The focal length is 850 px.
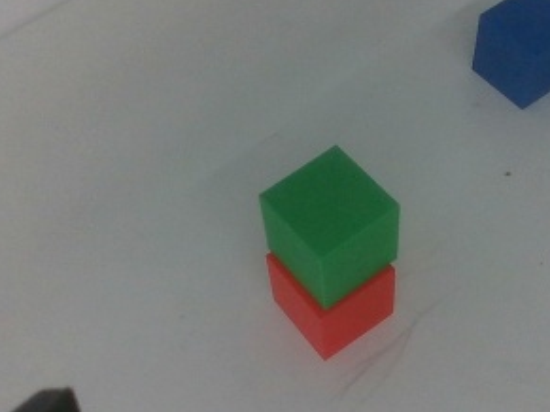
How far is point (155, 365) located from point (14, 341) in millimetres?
90

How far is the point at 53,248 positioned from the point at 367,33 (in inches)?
10.84

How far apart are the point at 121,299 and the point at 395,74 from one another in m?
0.250

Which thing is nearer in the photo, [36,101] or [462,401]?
[462,401]

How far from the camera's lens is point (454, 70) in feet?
1.992

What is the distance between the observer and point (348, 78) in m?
0.618

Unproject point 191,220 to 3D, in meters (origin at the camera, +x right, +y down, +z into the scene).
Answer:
(-0.054, 0.009, 0.561)

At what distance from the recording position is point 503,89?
1.906 feet

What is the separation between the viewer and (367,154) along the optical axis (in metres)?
0.573

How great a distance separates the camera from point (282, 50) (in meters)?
0.643

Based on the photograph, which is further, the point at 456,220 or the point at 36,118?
the point at 36,118

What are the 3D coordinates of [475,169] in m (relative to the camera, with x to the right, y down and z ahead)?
(0.131, -0.024, 0.552)

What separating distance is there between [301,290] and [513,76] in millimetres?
230

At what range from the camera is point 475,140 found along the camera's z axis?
0.566 m

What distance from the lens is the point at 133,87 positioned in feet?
2.100

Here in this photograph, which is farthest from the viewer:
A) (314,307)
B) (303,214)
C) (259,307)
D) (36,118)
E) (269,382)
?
(36,118)

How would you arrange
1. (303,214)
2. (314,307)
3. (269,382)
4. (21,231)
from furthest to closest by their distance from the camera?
(21,231) > (269,382) > (314,307) > (303,214)

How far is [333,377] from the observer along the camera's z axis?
0.479 m

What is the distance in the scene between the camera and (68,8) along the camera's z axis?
2.302ft

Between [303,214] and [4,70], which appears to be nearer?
[303,214]

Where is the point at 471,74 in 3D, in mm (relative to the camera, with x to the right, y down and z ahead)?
(139, -93, 602)

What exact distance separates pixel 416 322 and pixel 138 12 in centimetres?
35.1

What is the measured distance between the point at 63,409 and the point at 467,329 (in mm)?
401
